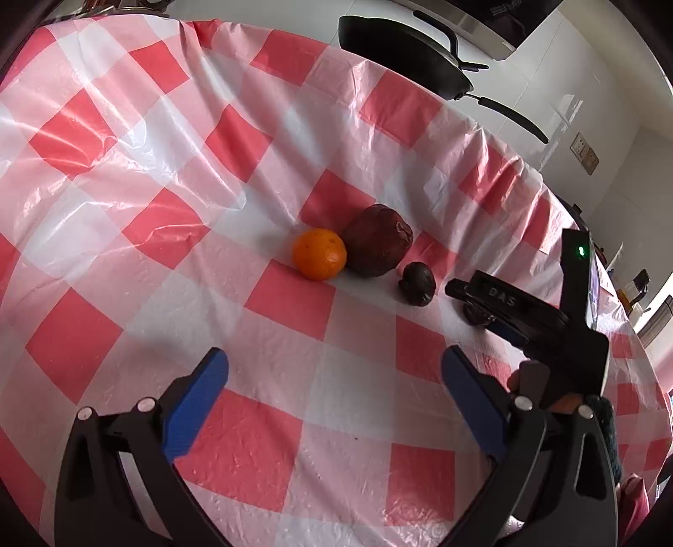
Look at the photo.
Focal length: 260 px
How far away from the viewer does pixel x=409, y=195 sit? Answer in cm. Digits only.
22.8
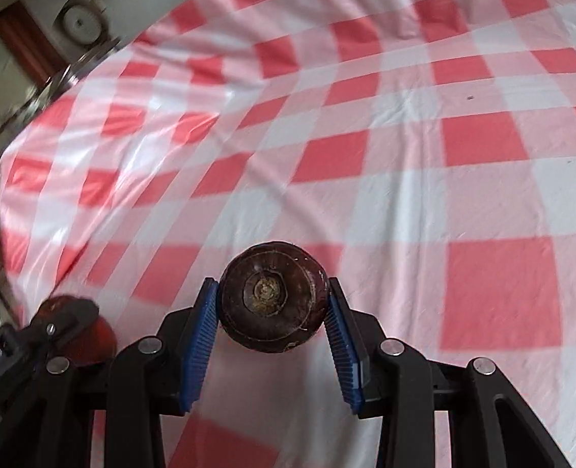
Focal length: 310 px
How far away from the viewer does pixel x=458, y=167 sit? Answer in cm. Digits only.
16.9
